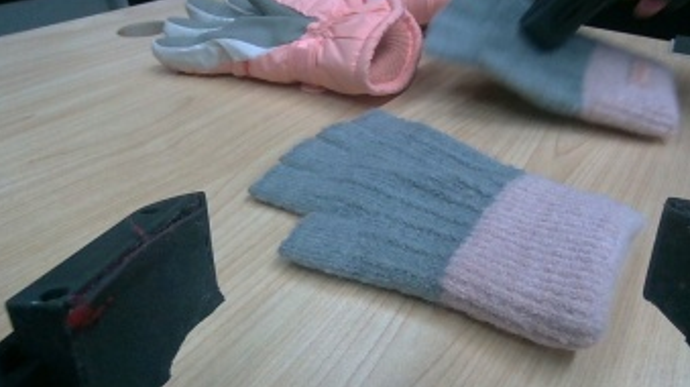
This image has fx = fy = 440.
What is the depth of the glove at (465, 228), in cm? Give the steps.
True size ≈ 15.2 cm
Opposite edges: (277, 167), (616, 278)
Size in the image = sqrt((616 - 277)^2 + (278 - 167)^2) = 357 px
Depth = focal length * true size / size in the image = 440 * 15.2 / 357 = 18.7 cm
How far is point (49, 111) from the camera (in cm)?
28.1
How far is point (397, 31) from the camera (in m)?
0.306
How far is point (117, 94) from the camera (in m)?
0.299
